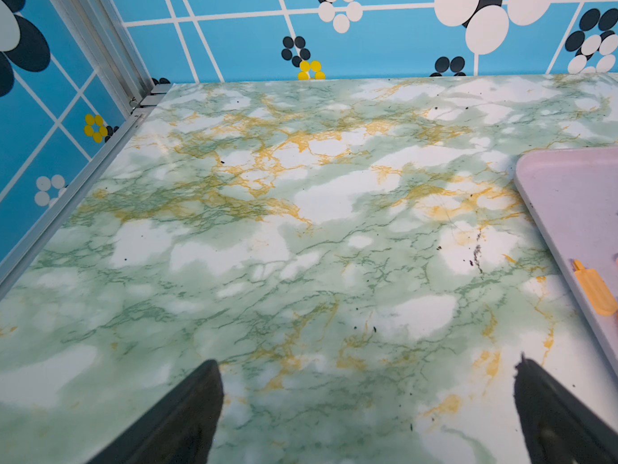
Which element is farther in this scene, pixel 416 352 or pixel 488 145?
pixel 488 145

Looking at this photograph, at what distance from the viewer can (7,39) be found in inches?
12.22

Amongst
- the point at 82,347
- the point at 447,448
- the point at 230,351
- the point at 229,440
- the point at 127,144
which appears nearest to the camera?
the point at 447,448

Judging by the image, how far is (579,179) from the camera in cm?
21.9

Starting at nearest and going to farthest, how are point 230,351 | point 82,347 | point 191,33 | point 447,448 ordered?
point 447,448, point 230,351, point 82,347, point 191,33

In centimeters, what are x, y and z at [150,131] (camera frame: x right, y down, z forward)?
(-17.8, -11.1, 37.6)

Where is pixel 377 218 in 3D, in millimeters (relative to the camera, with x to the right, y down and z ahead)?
(58, -11, 238)

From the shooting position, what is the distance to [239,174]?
0.981 feet

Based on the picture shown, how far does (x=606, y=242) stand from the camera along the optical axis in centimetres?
18.3

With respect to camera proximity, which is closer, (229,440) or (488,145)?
(229,440)

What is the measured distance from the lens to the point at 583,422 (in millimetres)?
57

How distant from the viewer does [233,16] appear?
0.37 meters

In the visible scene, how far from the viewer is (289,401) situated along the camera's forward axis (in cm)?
17.8

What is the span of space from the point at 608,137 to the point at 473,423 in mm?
296

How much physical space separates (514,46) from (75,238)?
528mm

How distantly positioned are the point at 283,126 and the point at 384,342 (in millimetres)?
241

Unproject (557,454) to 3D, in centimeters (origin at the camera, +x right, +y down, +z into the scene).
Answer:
(5.9, 4.9, 6.6)

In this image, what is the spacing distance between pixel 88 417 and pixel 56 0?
1.238 feet

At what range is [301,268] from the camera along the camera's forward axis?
0.23 m

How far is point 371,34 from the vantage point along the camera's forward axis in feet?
1.20

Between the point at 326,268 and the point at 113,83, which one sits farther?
the point at 113,83

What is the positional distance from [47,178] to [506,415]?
1.408 feet

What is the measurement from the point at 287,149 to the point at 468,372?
0.787ft
